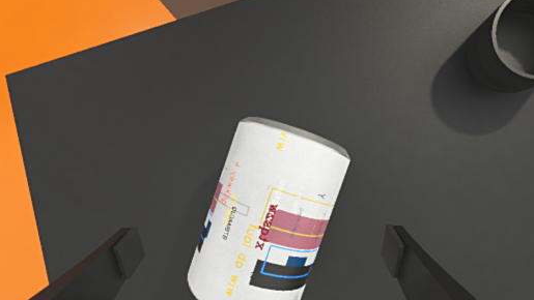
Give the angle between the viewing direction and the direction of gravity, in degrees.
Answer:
11
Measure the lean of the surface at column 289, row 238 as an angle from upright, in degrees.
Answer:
61
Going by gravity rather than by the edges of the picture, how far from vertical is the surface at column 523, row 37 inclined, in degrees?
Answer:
90
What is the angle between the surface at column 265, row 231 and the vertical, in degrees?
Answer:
82
